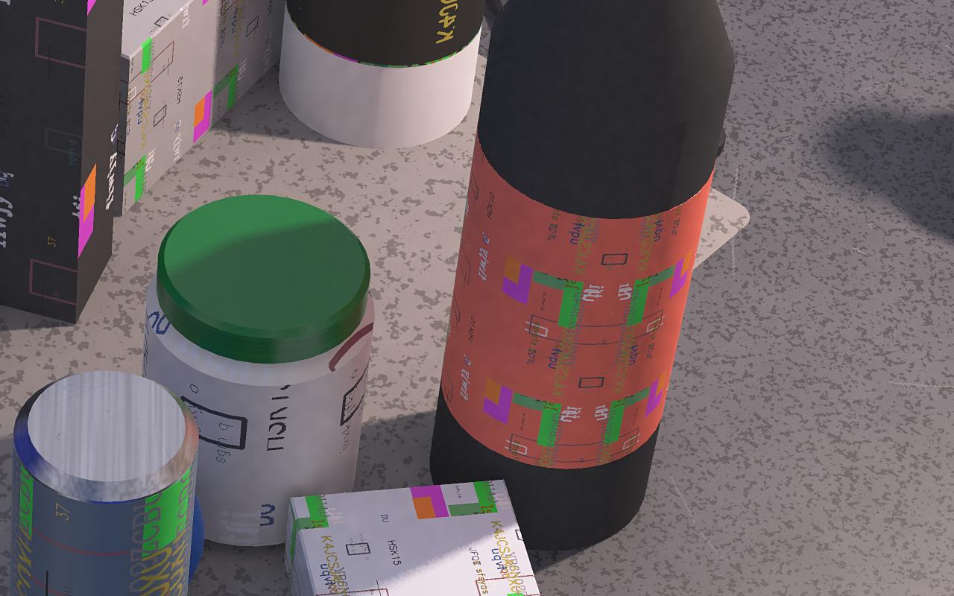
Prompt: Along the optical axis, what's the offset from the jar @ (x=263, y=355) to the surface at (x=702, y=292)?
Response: I'd say 18.3cm.

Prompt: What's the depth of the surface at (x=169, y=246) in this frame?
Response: About 103.4cm from the camera.

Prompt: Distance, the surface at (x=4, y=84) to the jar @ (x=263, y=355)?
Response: Roughly 14.4cm in a straight line.

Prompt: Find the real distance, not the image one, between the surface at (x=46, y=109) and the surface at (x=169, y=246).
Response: Roughly 8.3cm.

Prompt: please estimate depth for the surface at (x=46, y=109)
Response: 108.5cm from the camera.

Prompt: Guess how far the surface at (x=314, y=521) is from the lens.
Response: 104.8cm, roughly.

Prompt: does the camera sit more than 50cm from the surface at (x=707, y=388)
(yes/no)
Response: Yes

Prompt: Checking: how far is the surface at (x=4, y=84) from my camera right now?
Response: Estimated at 108.2cm.

